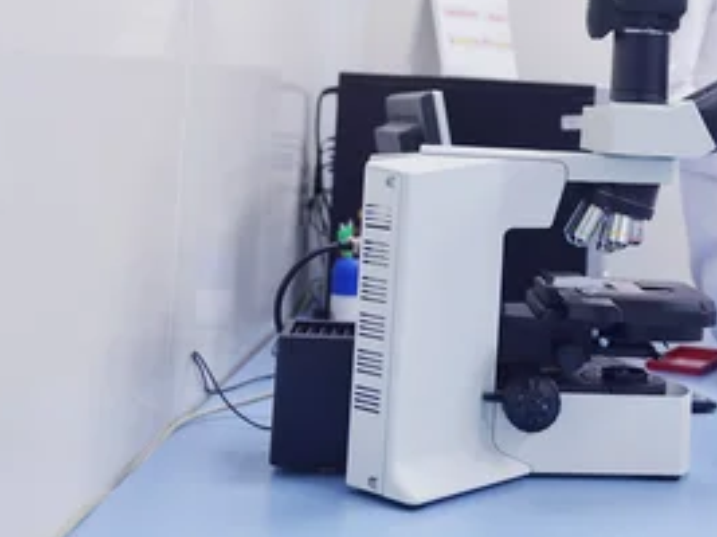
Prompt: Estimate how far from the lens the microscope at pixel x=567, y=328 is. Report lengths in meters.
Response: About 1.54 metres.

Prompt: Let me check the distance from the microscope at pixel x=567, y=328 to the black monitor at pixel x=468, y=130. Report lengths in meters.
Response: About 0.61 metres.

